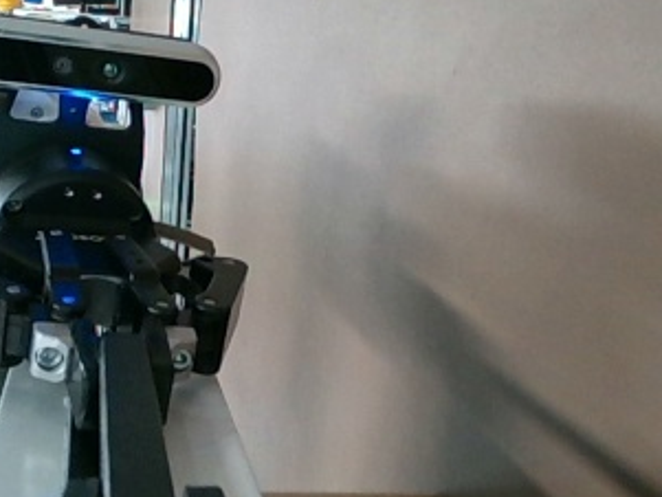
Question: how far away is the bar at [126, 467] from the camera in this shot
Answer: About 15.4cm

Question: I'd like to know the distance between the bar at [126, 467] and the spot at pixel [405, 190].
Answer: About 32.9cm

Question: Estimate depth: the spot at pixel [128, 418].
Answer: About 16.9cm

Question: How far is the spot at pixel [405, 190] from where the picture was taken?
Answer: About 46.6cm

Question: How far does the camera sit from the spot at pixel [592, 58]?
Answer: About 30.1cm

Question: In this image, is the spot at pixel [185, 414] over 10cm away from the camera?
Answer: Yes

